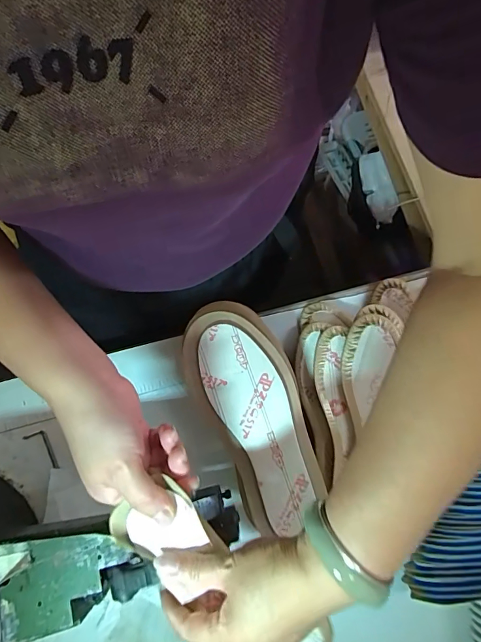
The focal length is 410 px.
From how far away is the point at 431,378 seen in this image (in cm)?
22.9

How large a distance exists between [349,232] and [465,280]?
1145mm

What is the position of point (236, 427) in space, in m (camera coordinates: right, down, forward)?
(-0.004, 0.110, 0.422)

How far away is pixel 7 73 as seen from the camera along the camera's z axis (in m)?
0.16

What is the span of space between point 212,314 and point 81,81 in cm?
31.4

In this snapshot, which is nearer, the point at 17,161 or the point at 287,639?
the point at 17,161

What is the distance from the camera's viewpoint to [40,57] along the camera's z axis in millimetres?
159

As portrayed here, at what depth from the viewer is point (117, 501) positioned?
0.977 feet

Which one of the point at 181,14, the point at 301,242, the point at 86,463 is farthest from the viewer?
the point at 301,242

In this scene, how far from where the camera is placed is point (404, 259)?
995 mm

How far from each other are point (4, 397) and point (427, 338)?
50.7cm

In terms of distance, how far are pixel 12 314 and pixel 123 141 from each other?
186 mm

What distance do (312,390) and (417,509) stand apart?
10.39 inches

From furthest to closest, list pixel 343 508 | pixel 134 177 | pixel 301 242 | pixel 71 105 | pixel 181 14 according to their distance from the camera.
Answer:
pixel 301 242 → pixel 343 508 → pixel 134 177 → pixel 71 105 → pixel 181 14

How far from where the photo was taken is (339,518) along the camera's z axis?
0.25m

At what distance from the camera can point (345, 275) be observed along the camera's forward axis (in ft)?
4.25

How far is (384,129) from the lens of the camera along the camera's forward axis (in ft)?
2.27

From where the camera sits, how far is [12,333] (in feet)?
0.99

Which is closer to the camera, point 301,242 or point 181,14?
point 181,14

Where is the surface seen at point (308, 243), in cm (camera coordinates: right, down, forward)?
(22.0, -24.9, 130.7)

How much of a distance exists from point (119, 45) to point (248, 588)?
30.9 cm

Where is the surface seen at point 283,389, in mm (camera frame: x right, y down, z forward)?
(45, 73, 431)

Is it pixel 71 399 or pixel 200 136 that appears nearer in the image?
pixel 200 136
